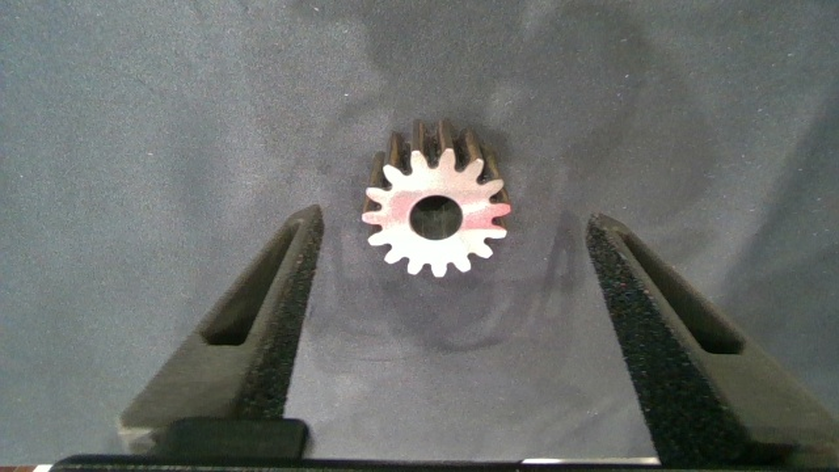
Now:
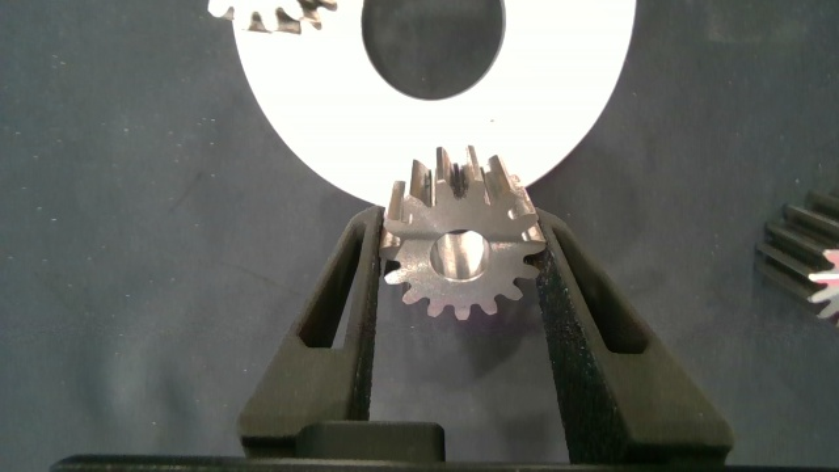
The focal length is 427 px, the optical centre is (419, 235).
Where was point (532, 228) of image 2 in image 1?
on the gripper
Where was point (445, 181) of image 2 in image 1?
moved
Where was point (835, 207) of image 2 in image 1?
out of view
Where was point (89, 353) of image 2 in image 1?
[201, 118]
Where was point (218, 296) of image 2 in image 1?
[449, 60]
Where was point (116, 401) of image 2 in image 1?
[220, 208]
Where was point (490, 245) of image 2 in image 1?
moved
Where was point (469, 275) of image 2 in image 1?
moved
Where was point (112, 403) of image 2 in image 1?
[213, 209]
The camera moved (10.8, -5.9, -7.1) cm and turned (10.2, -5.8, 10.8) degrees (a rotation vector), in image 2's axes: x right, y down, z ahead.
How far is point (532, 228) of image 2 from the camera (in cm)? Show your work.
In image 1: it moves with the camera, so can't triangulate
Estimated depth ≈ 10.7 cm
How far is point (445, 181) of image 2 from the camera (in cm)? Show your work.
In image 1: it moved, so can't triangulate
Estimated depth ≈ 9.9 cm
